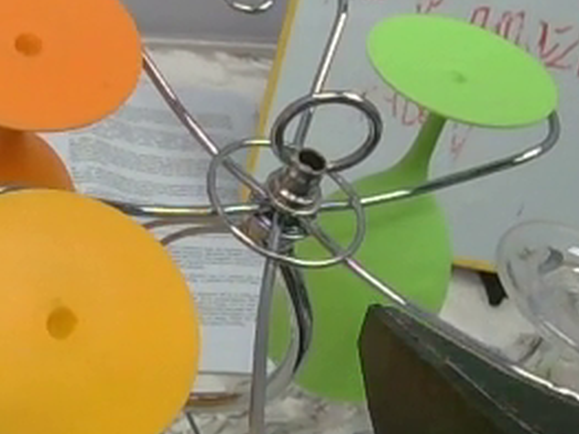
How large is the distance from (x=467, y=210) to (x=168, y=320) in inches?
22.31

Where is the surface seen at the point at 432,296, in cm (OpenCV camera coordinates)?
(6.2, 3.5, 39.8)

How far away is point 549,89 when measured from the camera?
1.164ft

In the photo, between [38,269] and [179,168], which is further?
[179,168]

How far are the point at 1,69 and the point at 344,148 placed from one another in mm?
476

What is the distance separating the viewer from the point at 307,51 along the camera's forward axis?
68.7cm

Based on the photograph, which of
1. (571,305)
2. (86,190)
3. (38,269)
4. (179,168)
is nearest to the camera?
(38,269)

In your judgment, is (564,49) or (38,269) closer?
(38,269)

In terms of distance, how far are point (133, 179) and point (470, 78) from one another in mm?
406

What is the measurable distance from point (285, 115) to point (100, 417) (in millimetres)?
111

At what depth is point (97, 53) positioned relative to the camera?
0.906ft

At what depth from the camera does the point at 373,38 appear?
347 mm

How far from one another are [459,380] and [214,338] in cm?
54.1

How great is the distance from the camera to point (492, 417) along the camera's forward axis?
3.97 inches

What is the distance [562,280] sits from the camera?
28.7 cm

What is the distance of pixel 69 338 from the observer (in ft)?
0.701

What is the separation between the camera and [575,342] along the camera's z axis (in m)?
0.277

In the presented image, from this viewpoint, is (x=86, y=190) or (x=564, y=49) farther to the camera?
(x=564, y=49)

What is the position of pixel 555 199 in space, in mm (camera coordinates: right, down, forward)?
(225, -15, 787)

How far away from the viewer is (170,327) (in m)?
0.227

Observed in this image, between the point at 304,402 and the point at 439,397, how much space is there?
540 millimetres

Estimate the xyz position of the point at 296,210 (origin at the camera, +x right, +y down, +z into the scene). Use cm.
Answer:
(0.1, -0.2, 28.7)

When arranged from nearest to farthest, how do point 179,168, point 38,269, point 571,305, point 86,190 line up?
point 38,269 → point 571,305 → point 86,190 → point 179,168
